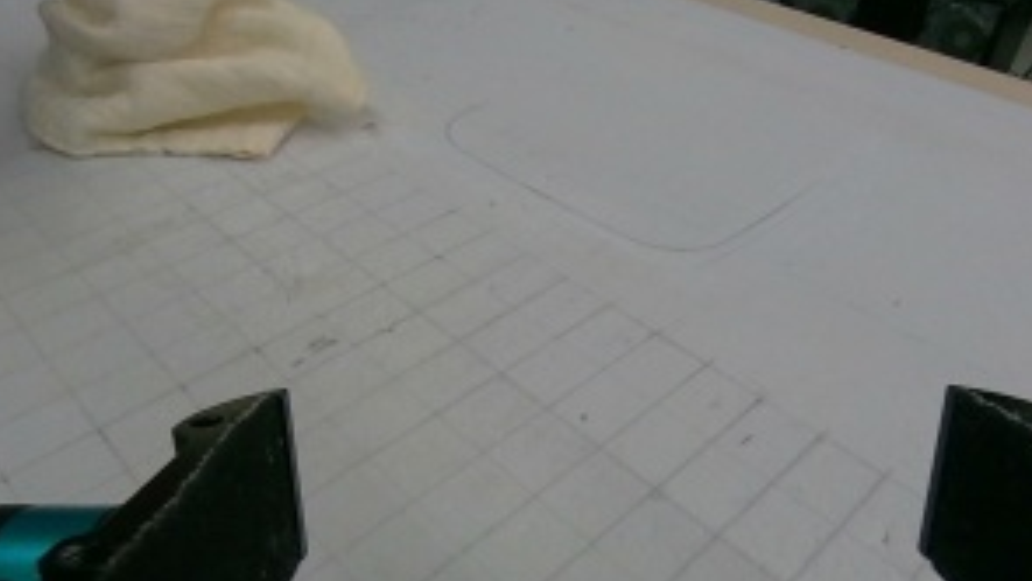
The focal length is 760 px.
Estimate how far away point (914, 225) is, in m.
0.28
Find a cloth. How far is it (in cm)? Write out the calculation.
Pixel: (183, 61)
Endpoints: (36, 68), (358, 68)
Size in pixels = 358 - 36 = 322 px
Real size: about 13.5 cm
Distance = focal length * real size / size in pixels = 760 * 13.5 / 322 = 31.9 cm
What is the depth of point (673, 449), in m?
0.20
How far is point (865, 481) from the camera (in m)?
0.20
